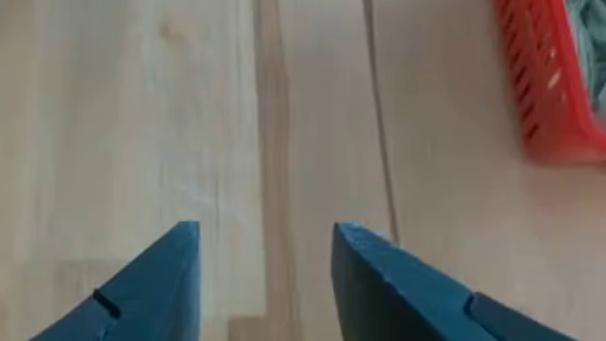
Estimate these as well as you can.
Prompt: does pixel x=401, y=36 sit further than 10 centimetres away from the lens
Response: Yes

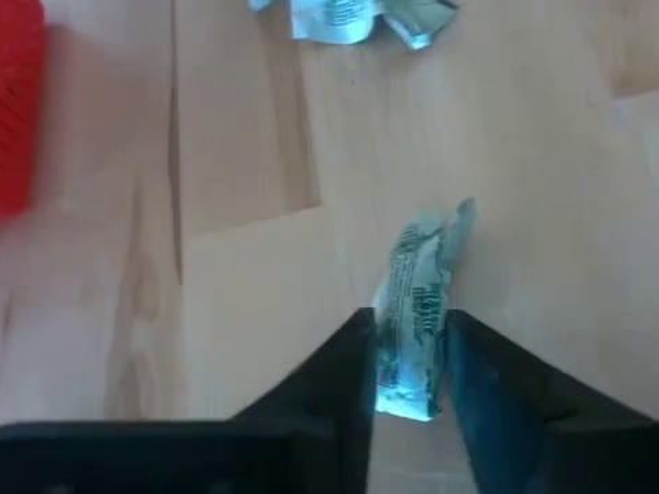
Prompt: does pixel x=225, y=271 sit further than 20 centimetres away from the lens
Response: No

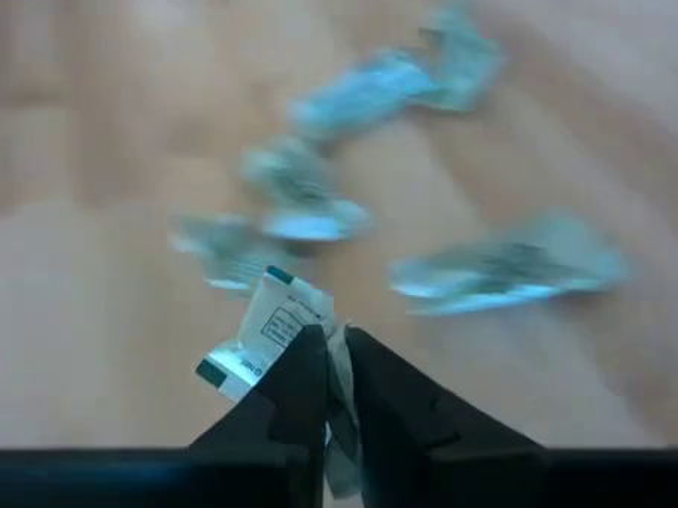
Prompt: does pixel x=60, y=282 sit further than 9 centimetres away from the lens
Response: Yes

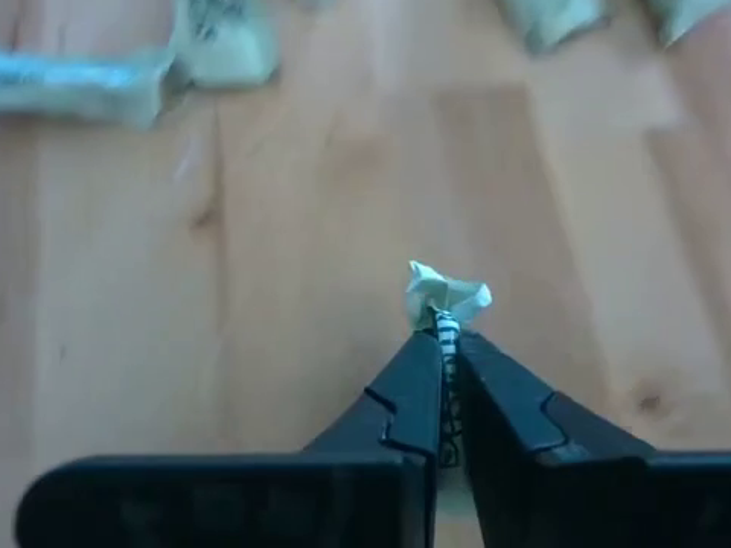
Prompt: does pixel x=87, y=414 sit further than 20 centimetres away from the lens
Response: No

